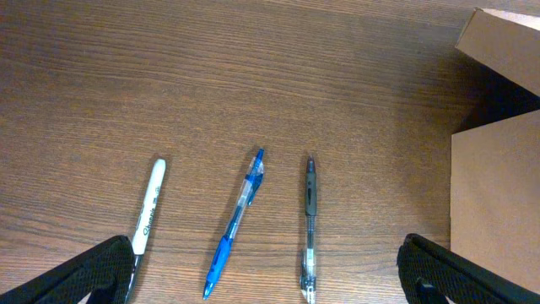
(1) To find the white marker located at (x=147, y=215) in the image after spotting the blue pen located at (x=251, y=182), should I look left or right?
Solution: left
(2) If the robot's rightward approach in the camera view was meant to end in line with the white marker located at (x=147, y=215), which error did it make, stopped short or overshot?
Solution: overshot
